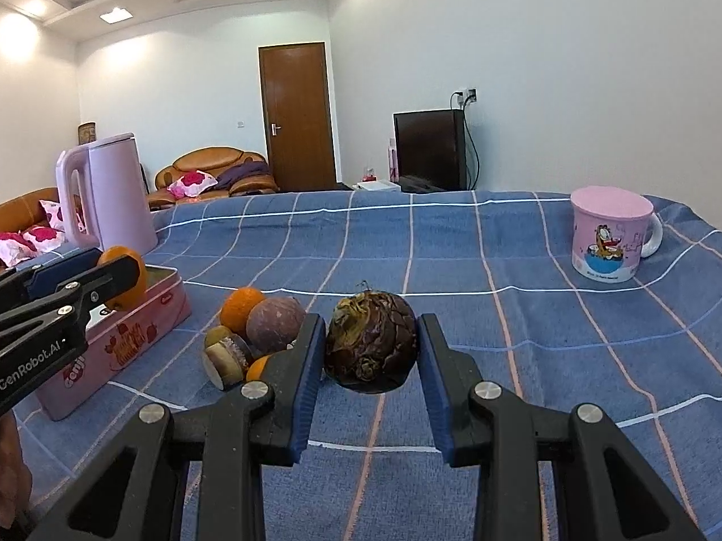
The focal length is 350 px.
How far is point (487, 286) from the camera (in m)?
0.332
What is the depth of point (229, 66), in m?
3.790
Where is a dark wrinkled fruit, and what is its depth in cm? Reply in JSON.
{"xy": [370, 339], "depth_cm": 10.4}
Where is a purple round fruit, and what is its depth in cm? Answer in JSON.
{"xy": [276, 323], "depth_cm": 23.3}
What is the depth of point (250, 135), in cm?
410.7
